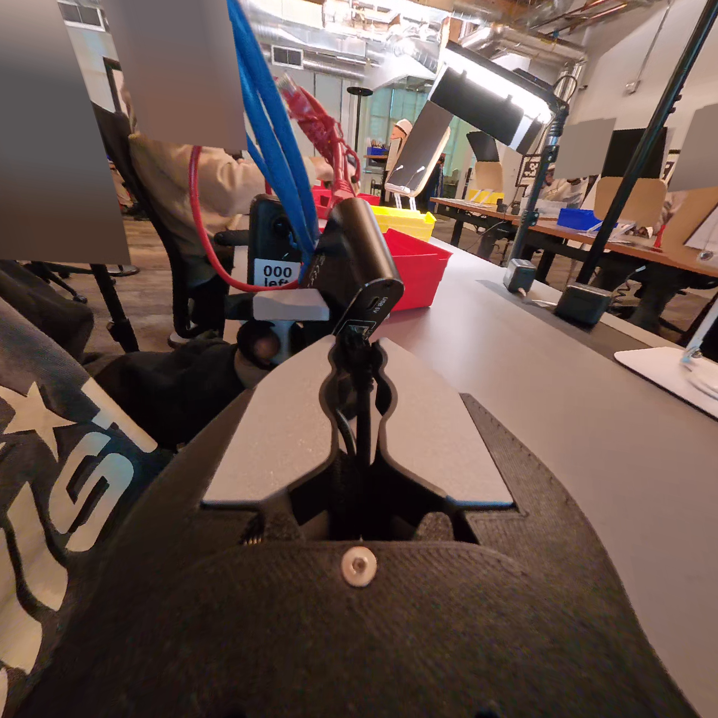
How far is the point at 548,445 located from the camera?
0.994ft

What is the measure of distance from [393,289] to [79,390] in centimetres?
23.1

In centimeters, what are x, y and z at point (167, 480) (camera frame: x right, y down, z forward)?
(-4.3, 2.7, 6.8)

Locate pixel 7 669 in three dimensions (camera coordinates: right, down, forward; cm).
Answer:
(-15.4, 13.6, 13.2)

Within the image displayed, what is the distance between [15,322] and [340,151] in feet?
0.75

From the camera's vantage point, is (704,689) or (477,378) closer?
(704,689)

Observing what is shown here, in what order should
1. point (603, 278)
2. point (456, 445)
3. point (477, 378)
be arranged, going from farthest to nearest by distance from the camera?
1. point (603, 278)
2. point (477, 378)
3. point (456, 445)

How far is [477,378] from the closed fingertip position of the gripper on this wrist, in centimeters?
29.2

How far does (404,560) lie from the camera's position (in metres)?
0.05

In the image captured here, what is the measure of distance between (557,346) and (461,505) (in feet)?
1.73

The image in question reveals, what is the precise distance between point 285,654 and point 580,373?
1.649 ft

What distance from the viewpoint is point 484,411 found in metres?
0.09

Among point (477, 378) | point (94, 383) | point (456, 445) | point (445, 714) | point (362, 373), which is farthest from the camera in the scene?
point (477, 378)

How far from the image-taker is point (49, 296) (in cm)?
27.4

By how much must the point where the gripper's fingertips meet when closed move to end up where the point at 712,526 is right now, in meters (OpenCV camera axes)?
(0.287, 0.144, 0.100)

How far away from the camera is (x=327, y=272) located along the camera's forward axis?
0.464 feet

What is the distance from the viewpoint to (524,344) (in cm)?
48.5

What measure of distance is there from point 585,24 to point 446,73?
19.378 ft

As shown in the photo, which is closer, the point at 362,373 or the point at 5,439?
the point at 362,373

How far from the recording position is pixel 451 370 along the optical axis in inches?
15.87

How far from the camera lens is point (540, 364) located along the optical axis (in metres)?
0.44

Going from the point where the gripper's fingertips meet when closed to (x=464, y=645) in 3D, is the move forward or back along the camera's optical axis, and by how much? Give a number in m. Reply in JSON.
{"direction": "back", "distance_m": 0.103}

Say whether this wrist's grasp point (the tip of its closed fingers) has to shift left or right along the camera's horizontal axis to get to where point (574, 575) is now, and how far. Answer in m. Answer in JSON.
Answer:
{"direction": "right", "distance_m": 0.038}

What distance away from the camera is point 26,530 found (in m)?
0.15

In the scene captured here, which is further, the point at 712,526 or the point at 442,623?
the point at 712,526

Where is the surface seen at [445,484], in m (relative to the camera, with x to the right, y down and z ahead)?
(0.019, 0.028, 0.067)

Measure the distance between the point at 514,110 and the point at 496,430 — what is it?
34.84 inches
